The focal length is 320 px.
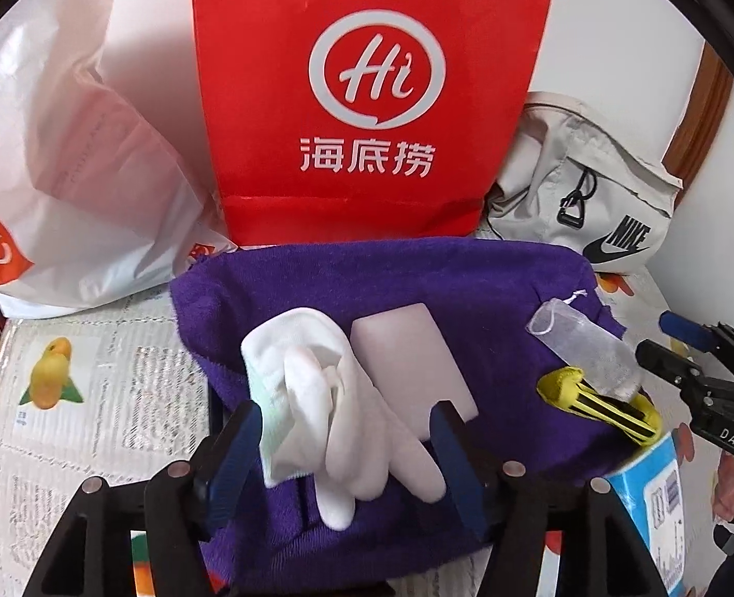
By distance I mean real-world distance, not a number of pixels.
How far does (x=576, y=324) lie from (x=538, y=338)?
0.035 meters

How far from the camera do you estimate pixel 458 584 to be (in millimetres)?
128

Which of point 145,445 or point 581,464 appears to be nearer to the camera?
point 145,445

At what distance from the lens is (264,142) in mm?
193

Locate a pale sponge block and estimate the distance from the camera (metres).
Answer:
(408,357), 0.179 metres

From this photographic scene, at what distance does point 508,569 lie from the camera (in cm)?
4.0

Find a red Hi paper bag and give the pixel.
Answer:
[367,103]

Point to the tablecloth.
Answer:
(66, 431)

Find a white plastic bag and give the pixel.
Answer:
(51, 171)

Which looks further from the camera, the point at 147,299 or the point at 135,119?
the point at 147,299

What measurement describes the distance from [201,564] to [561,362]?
0.925ft

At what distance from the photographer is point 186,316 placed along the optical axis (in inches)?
6.67

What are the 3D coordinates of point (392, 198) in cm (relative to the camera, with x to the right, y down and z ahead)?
(2.1, -7.9, 24.3)

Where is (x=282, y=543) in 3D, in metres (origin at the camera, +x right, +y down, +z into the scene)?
(-0.041, 0.123, 0.122)

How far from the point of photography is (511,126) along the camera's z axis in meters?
0.200

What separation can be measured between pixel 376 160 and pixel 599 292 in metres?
0.311

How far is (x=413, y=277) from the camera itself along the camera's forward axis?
253 millimetres

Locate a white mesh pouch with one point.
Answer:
(584, 342)

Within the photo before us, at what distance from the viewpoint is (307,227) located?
257 millimetres

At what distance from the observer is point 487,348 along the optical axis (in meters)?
0.233

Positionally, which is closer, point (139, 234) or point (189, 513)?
point (189, 513)

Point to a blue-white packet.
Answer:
(657, 503)

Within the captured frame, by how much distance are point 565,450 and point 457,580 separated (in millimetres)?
124
